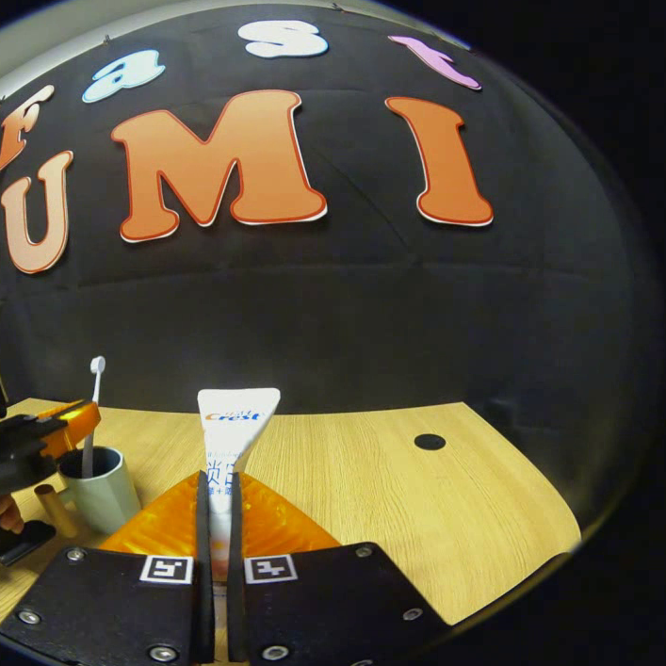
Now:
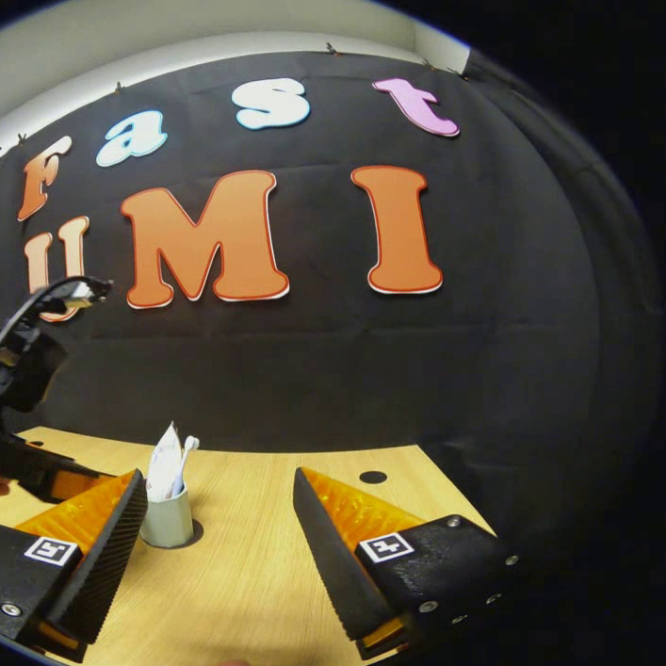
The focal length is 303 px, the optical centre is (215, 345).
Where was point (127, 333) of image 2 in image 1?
[122, 275]
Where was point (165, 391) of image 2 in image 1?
[171, 341]
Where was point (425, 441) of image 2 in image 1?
[470, 398]
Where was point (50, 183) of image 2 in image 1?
[29, 129]
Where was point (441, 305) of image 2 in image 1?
[490, 243]
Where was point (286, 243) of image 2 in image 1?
[319, 161]
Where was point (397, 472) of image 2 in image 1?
[455, 435]
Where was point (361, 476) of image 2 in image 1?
[415, 440]
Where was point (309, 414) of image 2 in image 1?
[350, 365]
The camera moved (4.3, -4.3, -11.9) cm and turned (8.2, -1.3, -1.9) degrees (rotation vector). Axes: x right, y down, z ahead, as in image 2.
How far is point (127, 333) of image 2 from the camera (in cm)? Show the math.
Same point in image 1: (122, 275)
Lens distortion: too large to triangulate
Estimated depth ≈ 65.9 cm
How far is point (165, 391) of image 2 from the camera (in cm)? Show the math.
Same point in image 1: (171, 341)
Lens distortion: too large to triangulate
Estimated depth ≈ 65.6 cm
